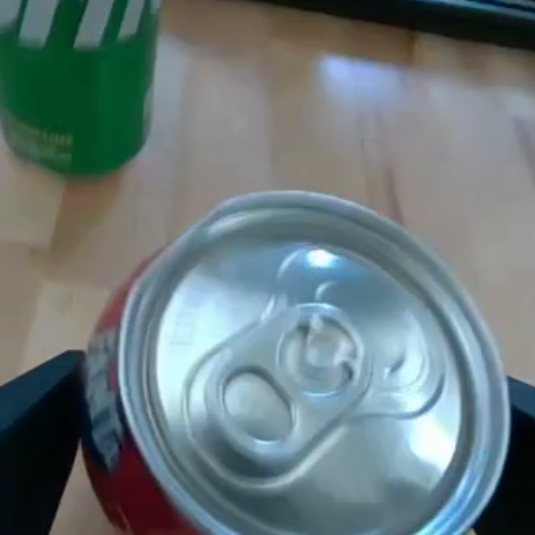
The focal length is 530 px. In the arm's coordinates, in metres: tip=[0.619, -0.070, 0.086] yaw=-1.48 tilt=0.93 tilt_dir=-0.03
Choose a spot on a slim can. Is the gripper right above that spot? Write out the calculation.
Slim can: pixel (298, 428)
Where the gripper would land: (248, 371)
Error right in the image ≈ -0.001 m
Error up in the image ≈ -0.021 m
Image right, in the arm's axes = (cos(yaw), sin(yaw)) = (cos(-1.48), sin(-1.48)) = (0.091, -0.996)
Image up, in the arm's axes = (-sin(yaw), cos(yaw)) = (0.996, 0.091)
Move = error right × image right + error up × image up = -0.001 × (0.091, -0.996) + (-0.021) × (0.996, 0.091) = (-0.021, -0.001) m
New position = tip + move = (0.619, -0.070) + (-0.021, -0.001) = (0.598, -0.071) m
Distance to move = √((-0.021)² + (-0.001)²) = 0.021 m
Lined up (within 0.02 m)? 0.021 ≥ 0.02, so no
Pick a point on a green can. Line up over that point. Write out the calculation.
Green can: pixel (67, 31)
Where the gripper would land: (248, 371)
Error right in the image ≈ -0.051 m
Error up in the image ≈ 0.111 m
Image right, in the arm's axes = (cos(yaw), sin(yaw)) = (cos(-1.48), sin(-1.48)) = (0.091, -0.996)
Image up, in the arm's axes = (-sin(yaw), cos(yaw)) = (0.996, 0.091)
Move = error right × image right + error up × image up = -0.051 × (0.091, -0.996) + 0.111 × (0.996, 0.091) = (0.106, 0.061) m
New position = tip + move = (0.619, -0.070) + (0.106, 0.061) = (0.725, -0.009) m
Distance to move = √(0.106² + 0.061²) = 0.122 m
Already lined up (within 0.02 m)? 0.122 ≥ 0.02, so no
